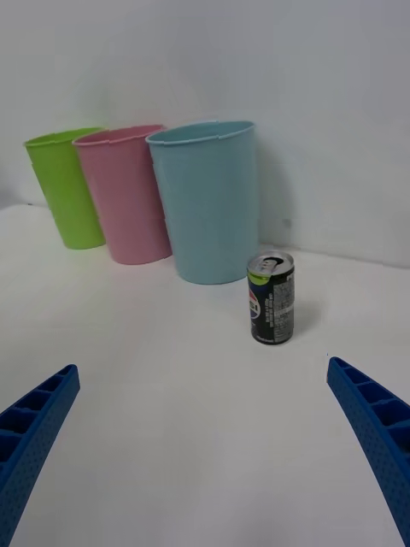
Prompt: the light blue bin at <207, 200> or the small dark aluminum can nearer to camera
Response: the small dark aluminum can

Prompt: Set the gripper width for the small dark aluminum can: how wide is it?
Response: 50 millimetres

Prompt: Guess how far the pink bin at <129, 192> is from the lens.
Response: 551 millimetres

Prompt: how far away is the white table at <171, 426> from the camera in this shot
Response: 325 millimetres

